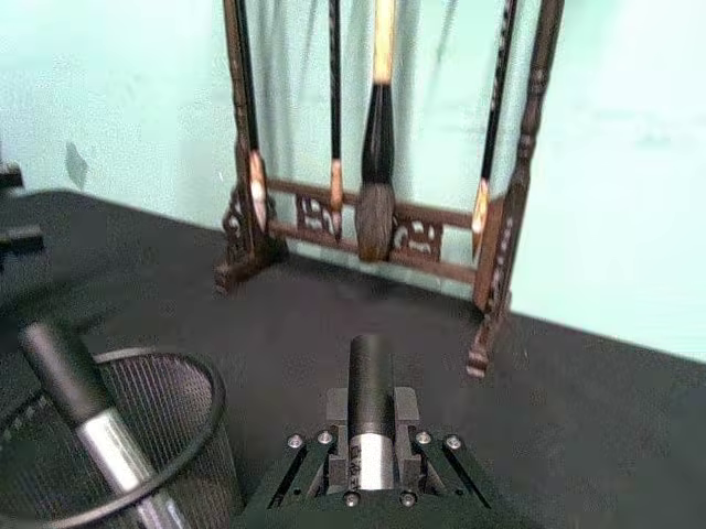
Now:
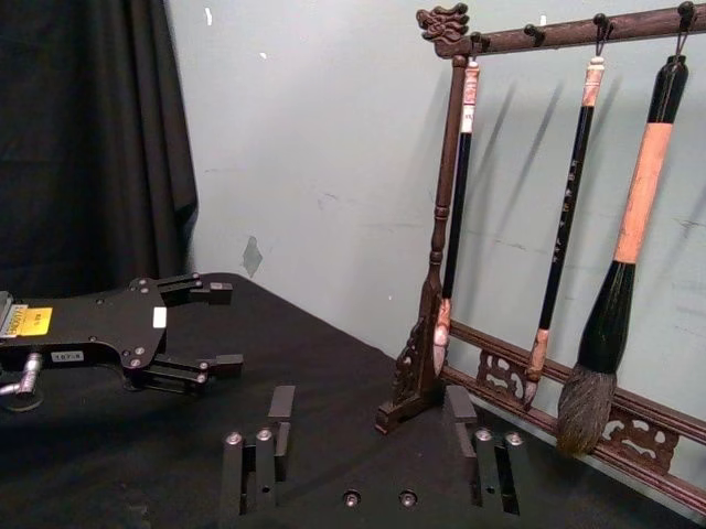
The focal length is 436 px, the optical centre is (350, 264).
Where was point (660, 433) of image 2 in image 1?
[430, 228]
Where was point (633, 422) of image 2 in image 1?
[413, 225]
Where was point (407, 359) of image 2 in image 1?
[233, 221]
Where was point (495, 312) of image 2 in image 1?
[312, 167]
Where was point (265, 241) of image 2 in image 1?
[84, 145]
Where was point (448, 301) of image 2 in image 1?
[256, 153]
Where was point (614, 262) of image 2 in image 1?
[374, 86]
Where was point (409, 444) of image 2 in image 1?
[249, 296]
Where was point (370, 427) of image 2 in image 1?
[212, 290]
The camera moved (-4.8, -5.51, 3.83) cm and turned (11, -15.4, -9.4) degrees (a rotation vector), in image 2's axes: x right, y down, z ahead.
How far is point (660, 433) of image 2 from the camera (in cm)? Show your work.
Same point in image 1: (430, 228)
Lens distortion: small
Without the rotation = (430, 228) rotated by (-11, 15.4, 9.4) degrees = (560, 338)
Shift in x = 560 - 660 = -100 px
Pixels from centre = 560 - 350 = 210 px
Depth = (focal length * move right - pixels from centre * move ahead) / shift = (436 * (-4.8) - 210 * 3.83) / (-100) = (-2092.8 - 804.3) / (-100) = -2897.1 / (-100) = 29.0 cm
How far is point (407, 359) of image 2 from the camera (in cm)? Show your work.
Same point in image 1: (233, 221)
Lens distortion: small
Without the rotation = (233, 221) rotated by (-11, 15.4, 9.4) degrees = (354, 297)
Shift in y = 297 - 359 = -62 px
Pixels from centre = 297 - 264 = 33 px
Depth = (focal length * move down - pixels from centre * move ahead) / shift = (436 * (-5.51) - 33 * 3.83) / (-62) = (-2402.36 - 126.39) / (-62) = -2528.75 / (-62) = 40.8 cm
